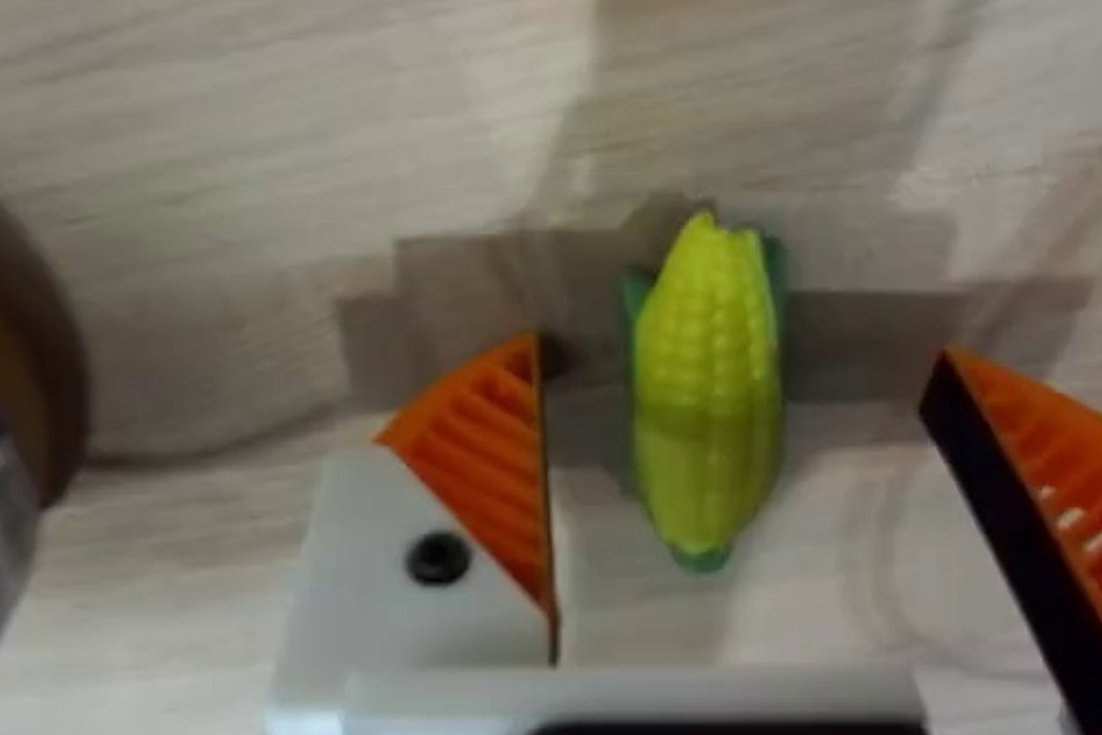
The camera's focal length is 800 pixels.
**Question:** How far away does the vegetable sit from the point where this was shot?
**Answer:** 18.3 cm

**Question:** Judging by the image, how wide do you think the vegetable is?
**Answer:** 3.4 cm

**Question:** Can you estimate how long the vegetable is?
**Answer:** 9.1 cm

